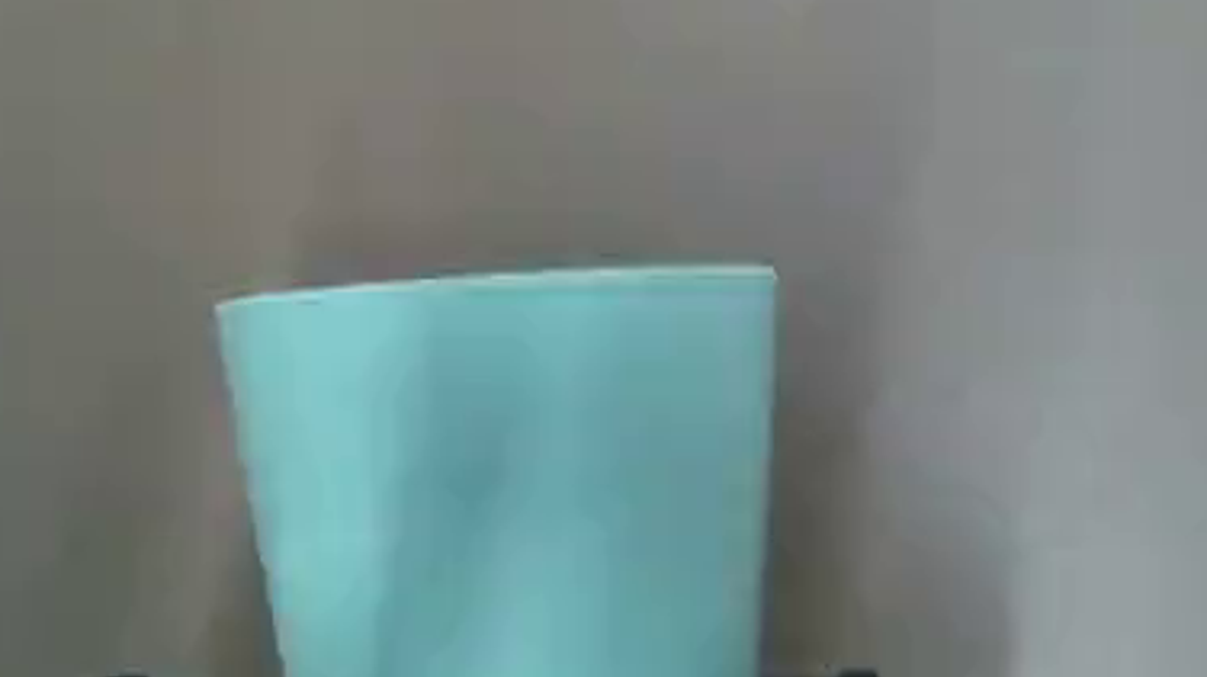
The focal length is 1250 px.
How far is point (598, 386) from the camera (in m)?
0.140
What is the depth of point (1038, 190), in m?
0.199
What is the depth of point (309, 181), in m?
0.217
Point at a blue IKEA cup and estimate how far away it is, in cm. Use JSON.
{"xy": [508, 466], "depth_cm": 14.0}
